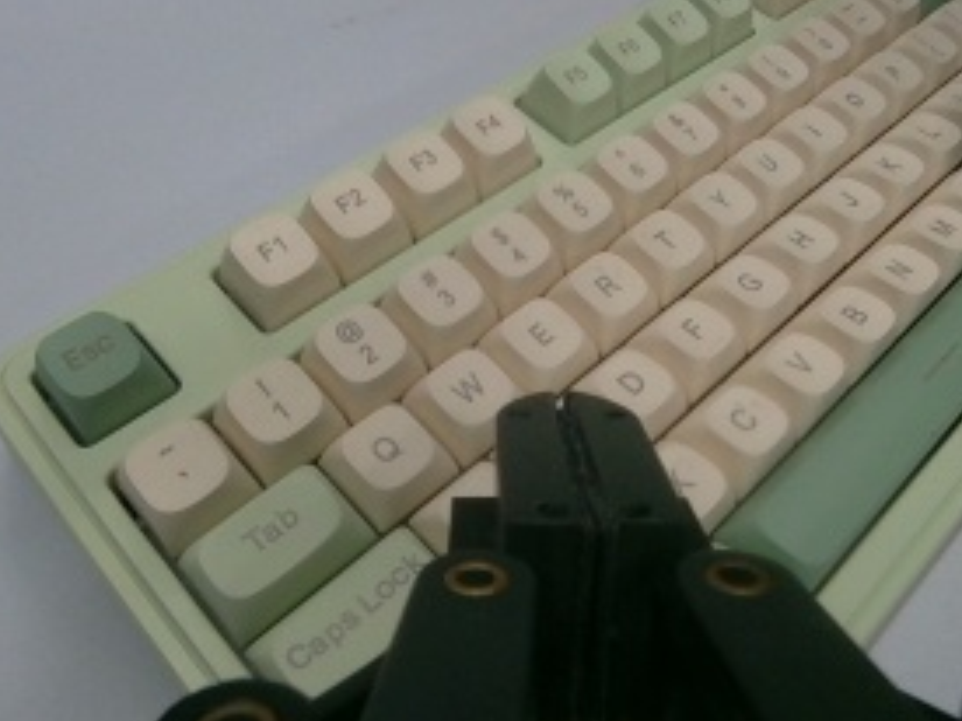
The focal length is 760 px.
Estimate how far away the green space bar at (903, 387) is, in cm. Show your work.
Physical size ≈ 1.6 cm
Endpoints: (880, 365), (945, 428)
Apparent size = √((945 - 880)² + (428 - 365)²) = 91 px
Distance = focal length · physical size / apparent size = 760 · 1.6 / 91 = 13.4 cm
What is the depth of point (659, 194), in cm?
16.7
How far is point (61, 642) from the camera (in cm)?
14.0
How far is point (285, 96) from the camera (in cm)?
23.0
